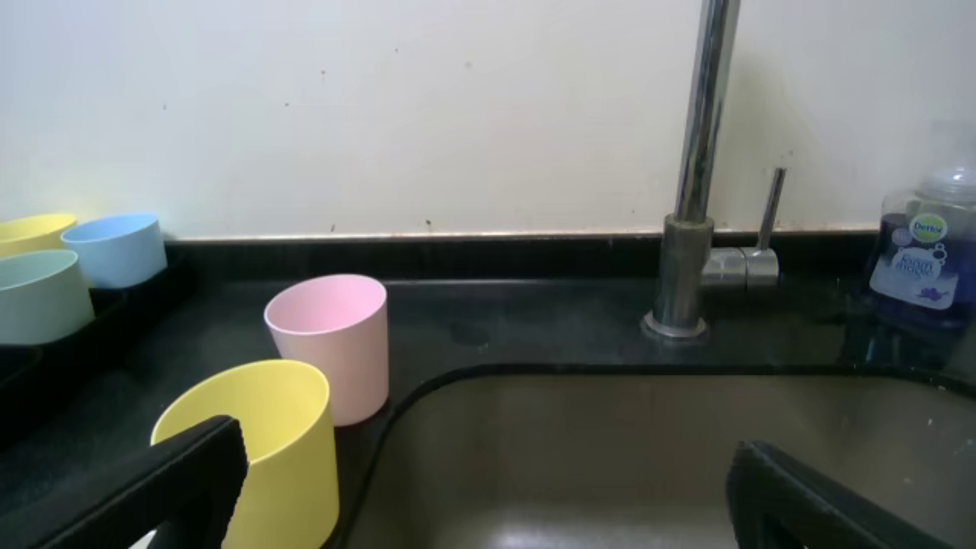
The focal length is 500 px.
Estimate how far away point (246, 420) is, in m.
0.271
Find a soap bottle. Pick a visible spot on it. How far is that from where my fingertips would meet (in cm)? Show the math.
Where the fingertips would meet: at (487, 456), depth ≈ 9.7 cm
Soap bottle: at (920, 290), depth ≈ 43.1 cm
Forward = object depth − fingertip depth = 43.1 − 9.7 = 33.4 cm
Right of the fingertips ≈ 37.8 cm
Down from the fingertips ≈ -2.5 cm
Straight-line distance = √(forward² + right² + down²) = √(33.4² + 37.8² + (-2.5)²) = 50.5 cm
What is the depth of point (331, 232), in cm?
52.4
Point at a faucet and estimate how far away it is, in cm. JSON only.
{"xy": [696, 266], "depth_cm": 39.6}
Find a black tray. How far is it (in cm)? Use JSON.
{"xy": [46, 371], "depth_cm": 35.8}
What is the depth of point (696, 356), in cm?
40.1
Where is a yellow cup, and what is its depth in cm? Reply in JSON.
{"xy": [269, 394], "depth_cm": 27.4}
